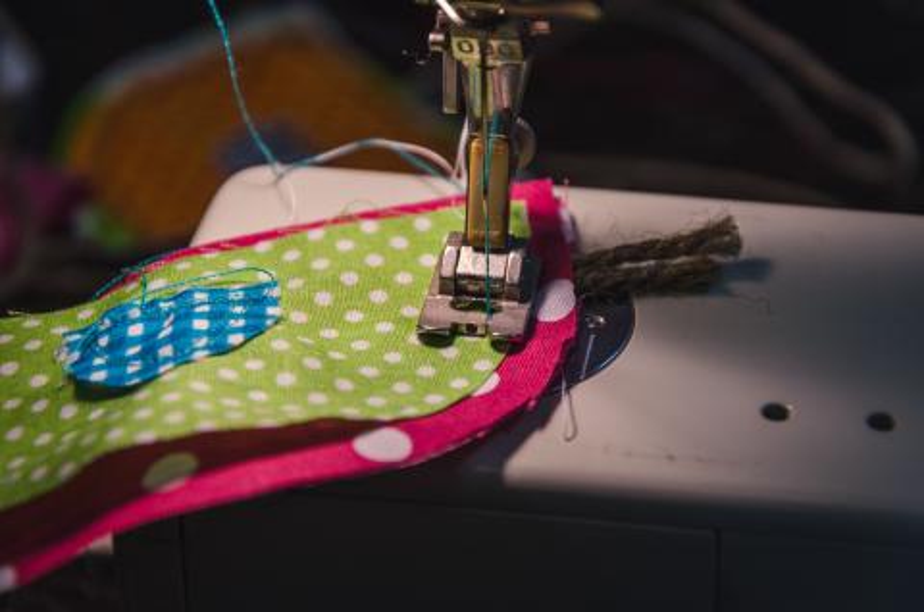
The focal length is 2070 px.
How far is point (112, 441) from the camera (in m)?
0.341
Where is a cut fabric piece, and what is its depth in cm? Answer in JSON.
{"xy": [168, 331], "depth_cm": 36.5}
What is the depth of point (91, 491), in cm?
33.6
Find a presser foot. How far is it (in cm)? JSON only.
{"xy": [480, 293], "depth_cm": 37.6}
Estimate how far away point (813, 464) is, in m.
0.343
